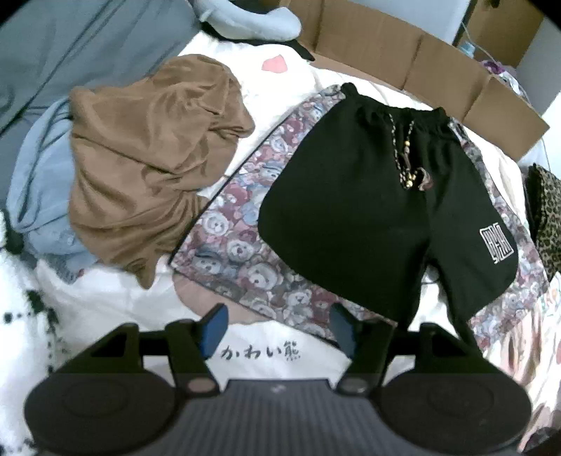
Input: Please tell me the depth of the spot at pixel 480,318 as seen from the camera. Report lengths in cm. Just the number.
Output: 33.4
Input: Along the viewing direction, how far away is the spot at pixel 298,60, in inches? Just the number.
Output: 20.5
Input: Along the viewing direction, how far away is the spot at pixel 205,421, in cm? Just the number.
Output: 4.5
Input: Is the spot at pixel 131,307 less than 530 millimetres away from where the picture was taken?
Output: yes
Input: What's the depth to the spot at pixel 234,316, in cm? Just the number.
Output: 32.9
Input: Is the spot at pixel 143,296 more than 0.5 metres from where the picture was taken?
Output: no
